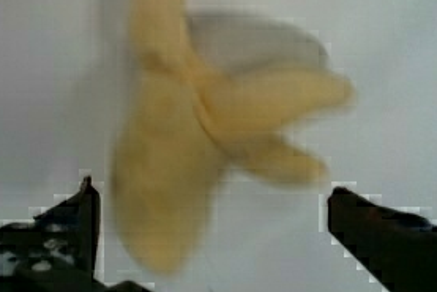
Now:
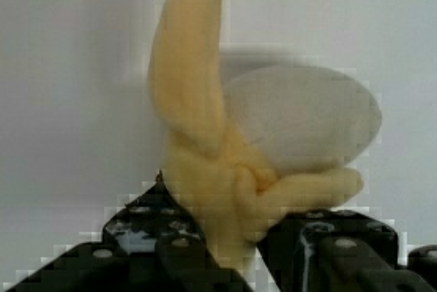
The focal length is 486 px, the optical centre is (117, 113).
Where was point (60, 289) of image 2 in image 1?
on the gripper
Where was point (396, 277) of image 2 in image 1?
on the gripper
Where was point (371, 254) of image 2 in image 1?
on the gripper
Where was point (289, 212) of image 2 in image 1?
on the gripper
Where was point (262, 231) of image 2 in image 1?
moved
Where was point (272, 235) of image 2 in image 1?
on the gripper
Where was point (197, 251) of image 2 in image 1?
on the gripper
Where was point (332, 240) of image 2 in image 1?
on the gripper
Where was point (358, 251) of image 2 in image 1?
on the gripper
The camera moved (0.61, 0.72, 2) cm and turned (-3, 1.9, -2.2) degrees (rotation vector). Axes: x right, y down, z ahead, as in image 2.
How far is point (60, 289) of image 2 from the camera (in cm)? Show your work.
Match in image 1: it moves with the camera, so can't triangulate
Estimated depth ≈ 9.3 cm
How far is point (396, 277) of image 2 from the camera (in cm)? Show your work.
Match in image 1: it moves with the camera, so can't triangulate
Estimated depth ≈ 9.2 cm
